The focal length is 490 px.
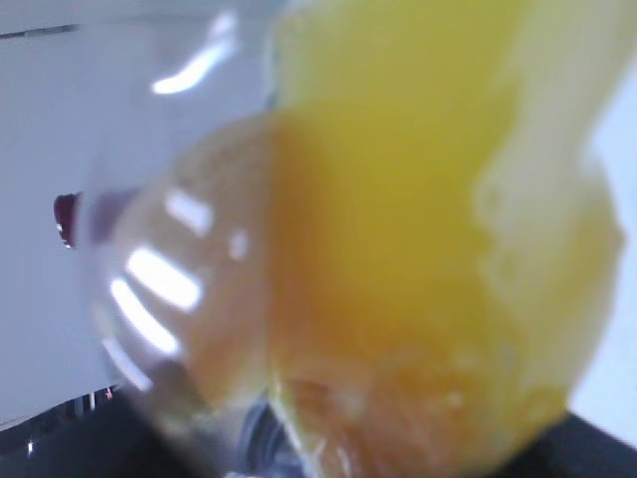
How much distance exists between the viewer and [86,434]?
72mm

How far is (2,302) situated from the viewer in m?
0.394

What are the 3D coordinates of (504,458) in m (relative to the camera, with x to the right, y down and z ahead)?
(0.027, 0.035, 0.074)

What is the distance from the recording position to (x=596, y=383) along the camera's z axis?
0.248 meters

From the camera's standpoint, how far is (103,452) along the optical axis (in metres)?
0.066

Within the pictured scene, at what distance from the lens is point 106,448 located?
0.068m

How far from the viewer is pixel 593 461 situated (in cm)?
6.4

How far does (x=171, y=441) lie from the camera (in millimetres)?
79

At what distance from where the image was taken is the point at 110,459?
6.4 centimetres

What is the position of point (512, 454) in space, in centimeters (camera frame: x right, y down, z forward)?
(2.7, 3.3, 7.1)

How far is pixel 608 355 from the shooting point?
0.237 m
